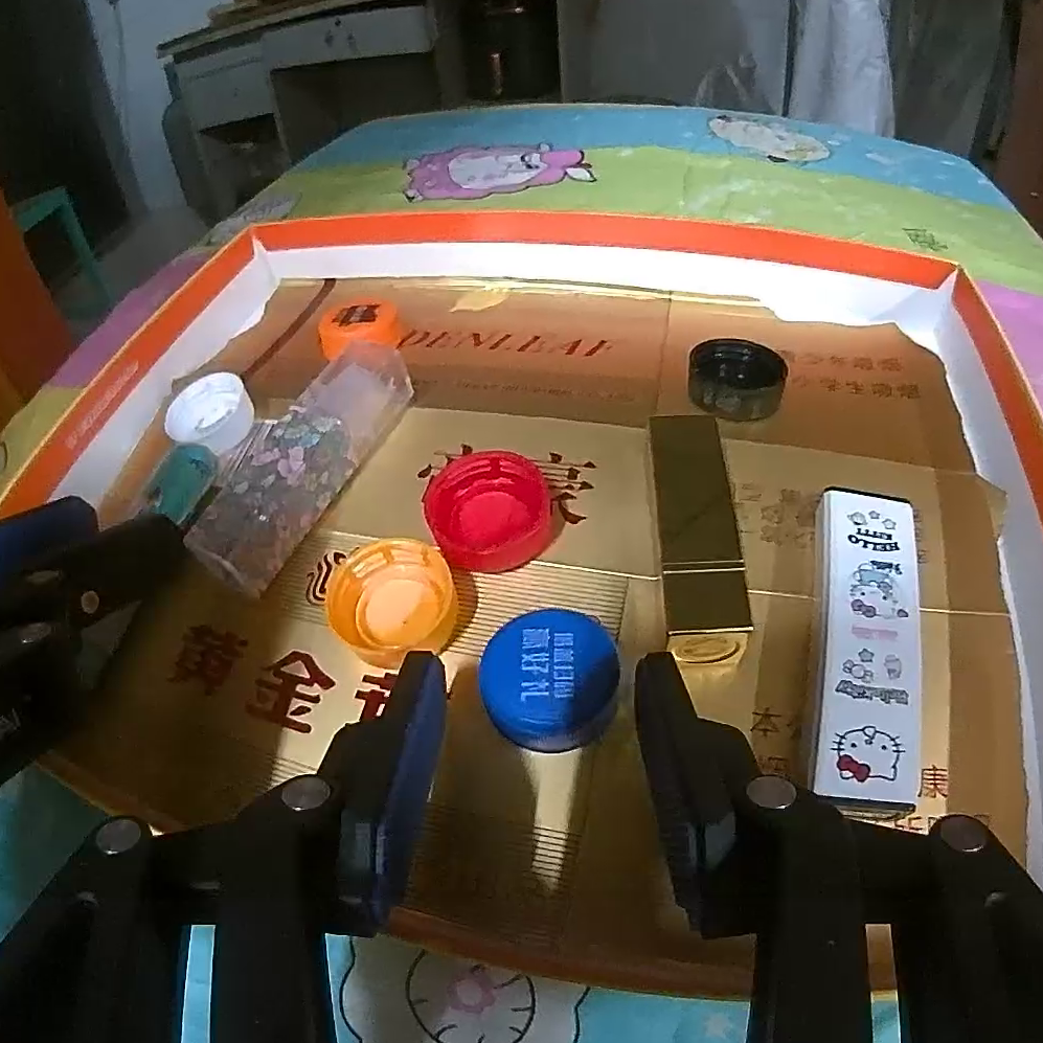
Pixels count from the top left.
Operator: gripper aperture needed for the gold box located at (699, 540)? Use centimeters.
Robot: Somewhere near 1.8 cm.
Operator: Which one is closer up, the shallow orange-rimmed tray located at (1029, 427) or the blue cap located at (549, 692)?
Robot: It's the blue cap.
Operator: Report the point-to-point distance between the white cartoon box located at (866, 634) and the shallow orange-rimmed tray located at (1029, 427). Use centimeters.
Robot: ~8.8 cm
